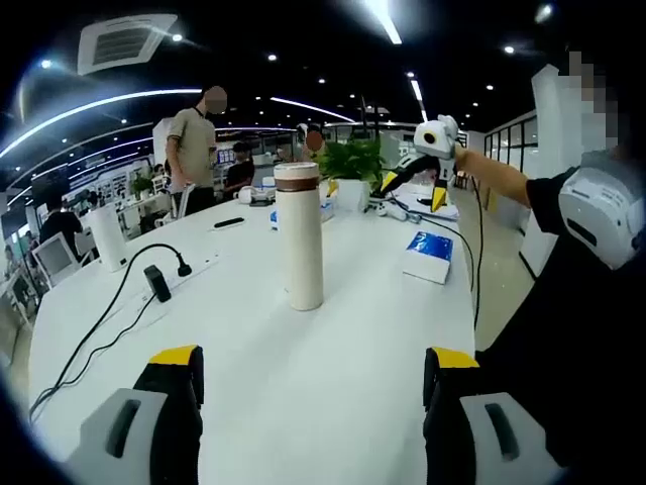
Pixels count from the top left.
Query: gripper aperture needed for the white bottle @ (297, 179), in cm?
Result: Roughly 5.7 centimetres.
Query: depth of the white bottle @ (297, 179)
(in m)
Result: Roughly 0.250 metres.
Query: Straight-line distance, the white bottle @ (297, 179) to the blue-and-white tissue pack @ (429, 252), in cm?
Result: Roughly 30.5 centimetres.
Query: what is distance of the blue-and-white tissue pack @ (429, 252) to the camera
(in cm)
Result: Roughly 40.0 centimetres.
